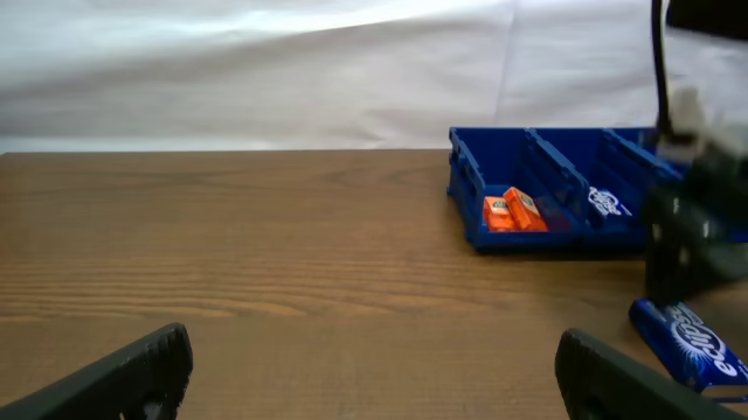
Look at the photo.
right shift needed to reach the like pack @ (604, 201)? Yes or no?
yes

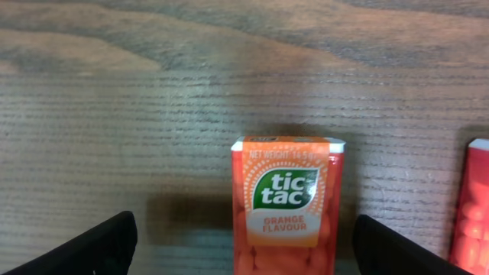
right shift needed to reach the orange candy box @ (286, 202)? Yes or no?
yes

